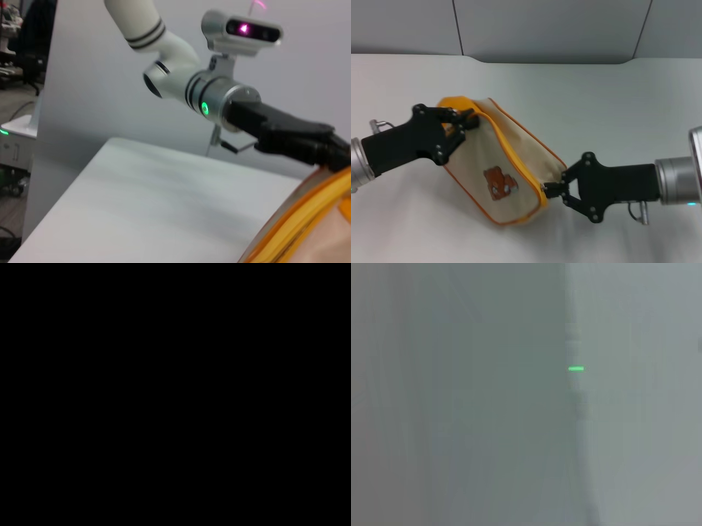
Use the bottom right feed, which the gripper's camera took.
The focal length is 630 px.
Which sits further from the lens, point (x=625, y=278) or point (x=398, y=517)? -> Point (x=625, y=278), I'd say.
So is point (x=418, y=442) further from the camera than 100 cm, would you say? Write 1 for yes and 0 for no. -> 0
I'm trying to figure out if point (x=673, y=467) or point (x=403, y=414) is closer to the camera. Which? -> Point (x=403, y=414) is in front.
How far is point (x=574, y=360) from where the picture was taken? No need to be exact. -> About 98 cm from the camera.
